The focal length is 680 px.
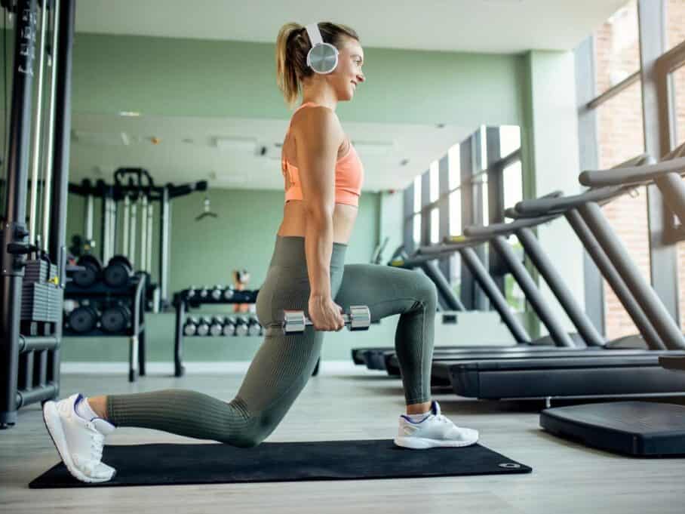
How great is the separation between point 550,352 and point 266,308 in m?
2.73

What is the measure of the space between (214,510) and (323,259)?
602 millimetres

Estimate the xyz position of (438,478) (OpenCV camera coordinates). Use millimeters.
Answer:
(239, 551, 1693)

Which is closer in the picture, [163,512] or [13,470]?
[163,512]

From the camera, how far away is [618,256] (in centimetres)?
340

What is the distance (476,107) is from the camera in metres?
6.45

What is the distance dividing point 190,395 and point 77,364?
4.91 meters

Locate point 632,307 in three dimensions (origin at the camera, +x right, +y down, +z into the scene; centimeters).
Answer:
(160, 28, 378)

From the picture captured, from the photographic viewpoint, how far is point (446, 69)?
21.0 ft

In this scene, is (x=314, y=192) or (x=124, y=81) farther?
(x=124, y=81)

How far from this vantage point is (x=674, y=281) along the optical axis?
5.02 m

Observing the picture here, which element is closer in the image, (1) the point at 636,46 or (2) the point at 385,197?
(1) the point at 636,46

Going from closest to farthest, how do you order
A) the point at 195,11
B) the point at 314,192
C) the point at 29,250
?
the point at 314,192 → the point at 29,250 → the point at 195,11

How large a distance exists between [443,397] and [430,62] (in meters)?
3.60

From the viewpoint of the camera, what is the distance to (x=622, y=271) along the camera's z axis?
3.41m

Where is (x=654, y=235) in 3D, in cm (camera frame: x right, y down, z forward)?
(231, -16, 507)

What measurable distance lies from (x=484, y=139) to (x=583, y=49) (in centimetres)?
126

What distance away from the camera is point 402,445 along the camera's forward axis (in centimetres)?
208

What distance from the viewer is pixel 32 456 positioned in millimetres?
2054

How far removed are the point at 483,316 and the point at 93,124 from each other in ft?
13.0

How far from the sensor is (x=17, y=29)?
9.58ft

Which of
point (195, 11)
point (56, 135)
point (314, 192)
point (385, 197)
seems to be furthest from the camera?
point (385, 197)

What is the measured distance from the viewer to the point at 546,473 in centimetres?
176
